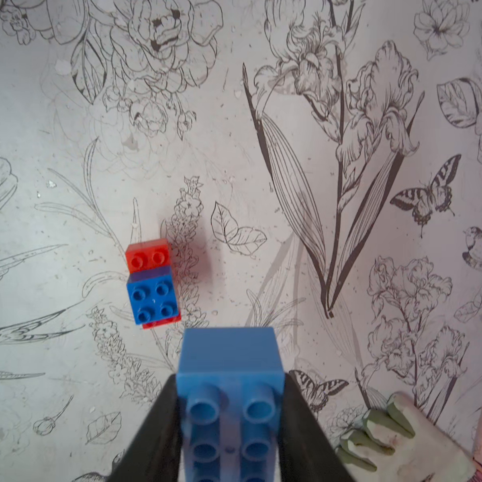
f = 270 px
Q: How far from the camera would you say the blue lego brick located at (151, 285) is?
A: 7.7 inches.
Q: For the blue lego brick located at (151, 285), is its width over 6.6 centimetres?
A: Nope.
